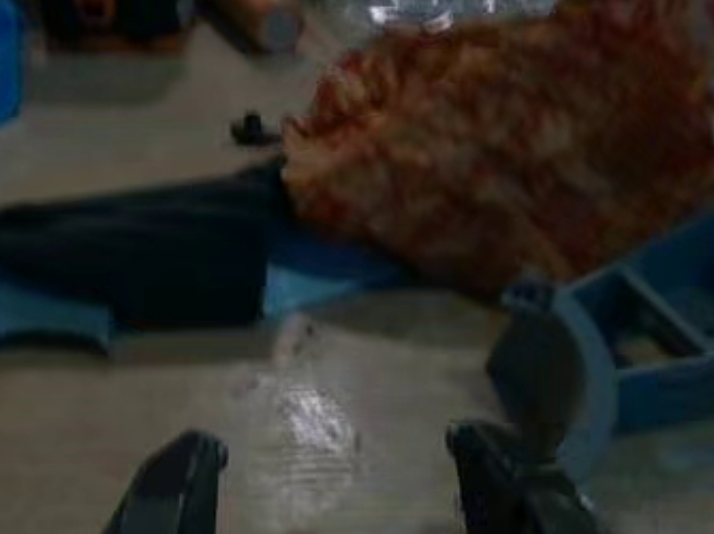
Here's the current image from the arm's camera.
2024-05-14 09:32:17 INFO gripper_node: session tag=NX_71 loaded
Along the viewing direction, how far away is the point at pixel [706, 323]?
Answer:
Looks like 272 mm.
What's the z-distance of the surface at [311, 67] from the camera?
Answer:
Around 465 mm.
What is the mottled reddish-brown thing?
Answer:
It looks like a piece of crumpled, patterned fabric.
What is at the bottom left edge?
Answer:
a dark gripper finger
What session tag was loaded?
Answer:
The session tag loaded was NX_71.
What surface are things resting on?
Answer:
a light beige, slightly shiny surface
